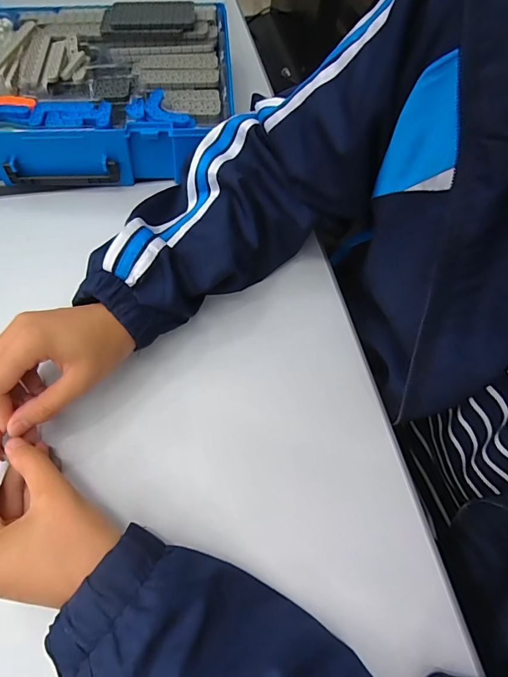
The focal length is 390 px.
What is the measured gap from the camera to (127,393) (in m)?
0.310

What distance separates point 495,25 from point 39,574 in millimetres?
331

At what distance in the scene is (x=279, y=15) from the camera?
5.789 feet

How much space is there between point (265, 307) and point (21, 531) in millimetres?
259

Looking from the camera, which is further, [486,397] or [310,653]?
[486,397]

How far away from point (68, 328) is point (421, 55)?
0.258 m

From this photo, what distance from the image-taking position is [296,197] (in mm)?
339

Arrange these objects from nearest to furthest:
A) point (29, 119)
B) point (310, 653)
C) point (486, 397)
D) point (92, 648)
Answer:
point (92, 648) < point (310, 653) < point (486, 397) < point (29, 119)

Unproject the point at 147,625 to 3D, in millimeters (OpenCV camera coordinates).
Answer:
(-58, 148, 197)

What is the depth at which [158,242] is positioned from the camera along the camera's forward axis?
0.293 metres

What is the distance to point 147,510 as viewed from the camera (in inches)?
10.87

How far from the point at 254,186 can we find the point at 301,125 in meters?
0.055

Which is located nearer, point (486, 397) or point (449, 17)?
point (449, 17)

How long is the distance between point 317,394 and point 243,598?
0.155 meters

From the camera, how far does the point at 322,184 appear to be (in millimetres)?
320

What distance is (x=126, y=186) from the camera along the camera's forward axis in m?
0.418

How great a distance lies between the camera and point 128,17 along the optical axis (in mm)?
442

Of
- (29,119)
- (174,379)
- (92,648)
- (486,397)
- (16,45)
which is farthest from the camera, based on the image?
(16,45)

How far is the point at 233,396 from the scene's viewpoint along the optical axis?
32.9cm

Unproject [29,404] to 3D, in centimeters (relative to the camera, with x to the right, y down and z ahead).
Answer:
(-16.2, 4.6, 25.1)

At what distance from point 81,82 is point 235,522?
1.567 ft

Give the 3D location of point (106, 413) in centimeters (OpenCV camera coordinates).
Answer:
(-12.4, 6.0, 30.1)

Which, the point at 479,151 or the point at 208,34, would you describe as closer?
the point at 479,151
